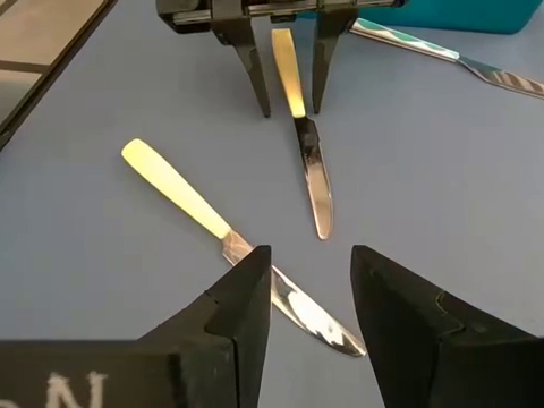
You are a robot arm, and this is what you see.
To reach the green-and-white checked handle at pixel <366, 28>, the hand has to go right.
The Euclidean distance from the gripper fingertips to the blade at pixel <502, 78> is thirty centimetres.
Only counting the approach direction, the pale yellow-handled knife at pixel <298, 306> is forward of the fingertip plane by eight centimetres.
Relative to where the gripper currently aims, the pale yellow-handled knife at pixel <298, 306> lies zero centimetres to the left and eight centimetres down.
